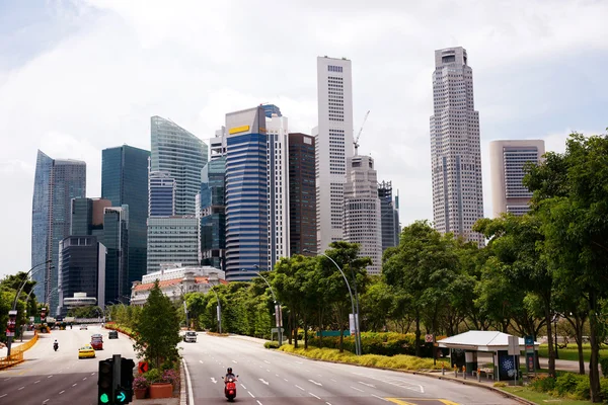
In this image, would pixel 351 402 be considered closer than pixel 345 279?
Yes

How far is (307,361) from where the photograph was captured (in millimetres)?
65500

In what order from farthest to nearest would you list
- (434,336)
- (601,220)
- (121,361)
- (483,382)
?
(434,336) → (483,382) → (601,220) → (121,361)

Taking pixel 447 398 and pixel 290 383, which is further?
pixel 290 383

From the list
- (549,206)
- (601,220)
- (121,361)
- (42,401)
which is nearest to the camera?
(121,361)

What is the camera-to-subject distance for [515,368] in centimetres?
4156

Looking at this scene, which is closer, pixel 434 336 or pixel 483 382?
pixel 483 382

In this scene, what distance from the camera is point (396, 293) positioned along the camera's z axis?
58750 millimetres

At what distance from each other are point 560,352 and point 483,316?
21181mm

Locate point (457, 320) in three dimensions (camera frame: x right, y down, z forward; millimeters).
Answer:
(17138, 13179, 76750)

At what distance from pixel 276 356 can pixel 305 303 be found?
6.44 m

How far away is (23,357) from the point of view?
7606 cm

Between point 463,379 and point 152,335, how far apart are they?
66.2 feet

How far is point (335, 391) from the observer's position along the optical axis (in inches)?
1503

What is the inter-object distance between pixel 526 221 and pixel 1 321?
54.1m

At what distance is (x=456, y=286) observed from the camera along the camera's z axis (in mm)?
55156

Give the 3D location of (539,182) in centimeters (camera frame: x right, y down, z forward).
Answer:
(1185, -99, 3459)

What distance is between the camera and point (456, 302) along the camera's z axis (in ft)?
183

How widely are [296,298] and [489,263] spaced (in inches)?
1166

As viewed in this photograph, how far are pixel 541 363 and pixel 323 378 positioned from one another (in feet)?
78.6

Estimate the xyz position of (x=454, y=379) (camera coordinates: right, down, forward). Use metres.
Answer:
(9.90, 11.64, 45.25)

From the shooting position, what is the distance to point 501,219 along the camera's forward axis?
44.2 m

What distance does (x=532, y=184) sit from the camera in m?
34.8
